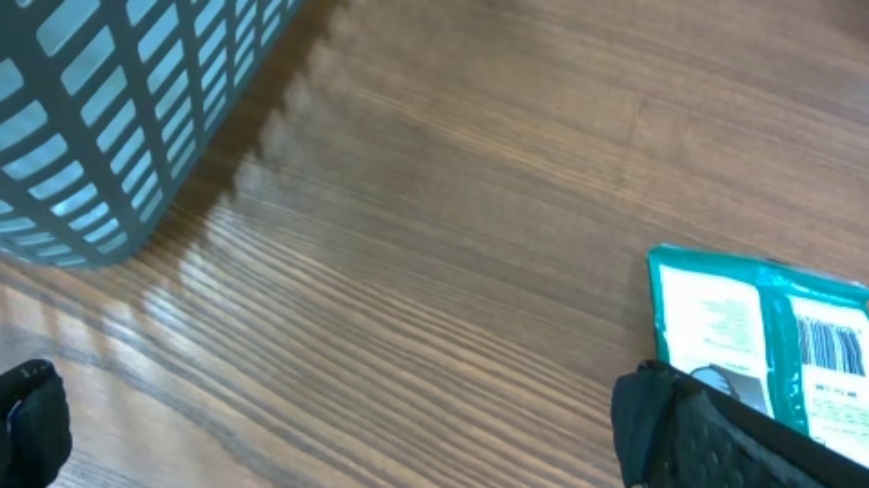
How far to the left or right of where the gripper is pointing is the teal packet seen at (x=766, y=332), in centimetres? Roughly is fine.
Right by 25 cm.
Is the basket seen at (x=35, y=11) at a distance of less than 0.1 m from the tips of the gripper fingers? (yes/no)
No.
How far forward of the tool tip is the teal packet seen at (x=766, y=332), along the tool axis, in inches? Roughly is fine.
~8 in.
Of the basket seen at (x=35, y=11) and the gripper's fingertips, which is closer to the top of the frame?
The basket seen at (x=35, y=11).
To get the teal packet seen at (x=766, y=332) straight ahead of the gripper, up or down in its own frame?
Down.
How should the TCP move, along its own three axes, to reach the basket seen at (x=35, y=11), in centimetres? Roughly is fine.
Left by 9 cm, up by 4 cm and forward by 10 cm.
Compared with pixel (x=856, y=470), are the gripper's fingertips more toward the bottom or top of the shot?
Top.
